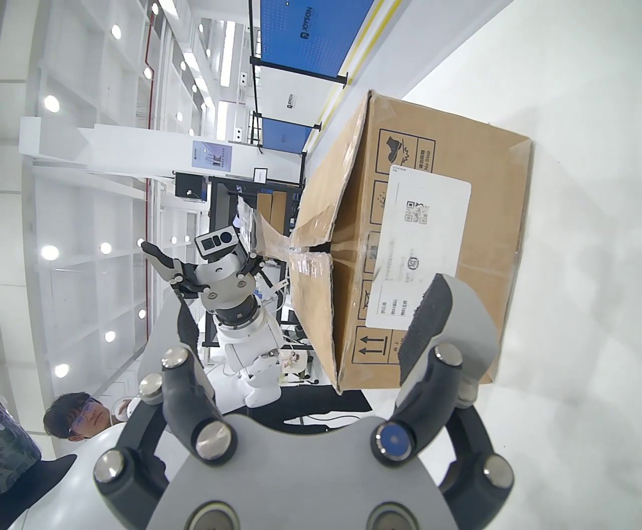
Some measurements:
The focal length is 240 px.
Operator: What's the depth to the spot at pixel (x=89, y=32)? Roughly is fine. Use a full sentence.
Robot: From the lens, the spot at pixel (x=89, y=32) is about 332 centimeters away.
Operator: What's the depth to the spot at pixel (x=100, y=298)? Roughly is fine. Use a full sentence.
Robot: From the lens, the spot at pixel (x=100, y=298) is about 403 centimeters away.
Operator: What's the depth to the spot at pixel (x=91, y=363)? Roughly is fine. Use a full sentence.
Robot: From the lens, the spot at pixel (x=91, y=363) is about 377 centimeters away.
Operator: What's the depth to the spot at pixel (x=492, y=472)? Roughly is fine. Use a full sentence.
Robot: From the lens, the spot at pixel (x=492, y=472) is about 6 centimeters away.
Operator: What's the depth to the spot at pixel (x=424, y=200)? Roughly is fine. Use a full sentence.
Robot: From the lens, the spot at pixel (x=424, y=200) is about 20 centimeters away.
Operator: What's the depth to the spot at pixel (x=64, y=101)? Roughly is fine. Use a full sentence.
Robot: From the lens, the spot at pixel (x=64, y=101) is about 329 centimeters away.
